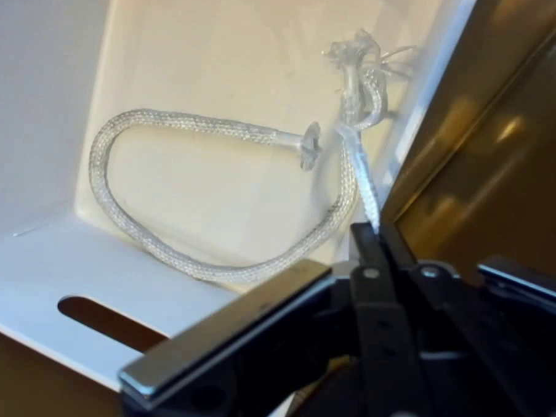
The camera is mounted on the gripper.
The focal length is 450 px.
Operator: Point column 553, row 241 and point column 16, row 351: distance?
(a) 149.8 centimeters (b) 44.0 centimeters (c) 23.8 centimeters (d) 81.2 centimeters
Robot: b
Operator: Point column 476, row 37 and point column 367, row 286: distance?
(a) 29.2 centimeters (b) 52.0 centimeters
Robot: a
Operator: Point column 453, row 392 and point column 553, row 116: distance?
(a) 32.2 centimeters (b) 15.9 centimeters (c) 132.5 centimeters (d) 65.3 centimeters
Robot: a
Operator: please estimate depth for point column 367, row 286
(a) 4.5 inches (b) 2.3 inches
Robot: a
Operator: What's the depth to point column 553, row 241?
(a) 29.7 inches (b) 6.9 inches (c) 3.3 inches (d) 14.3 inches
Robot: d
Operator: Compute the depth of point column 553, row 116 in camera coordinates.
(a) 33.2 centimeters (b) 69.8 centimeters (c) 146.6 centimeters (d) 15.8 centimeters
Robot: a
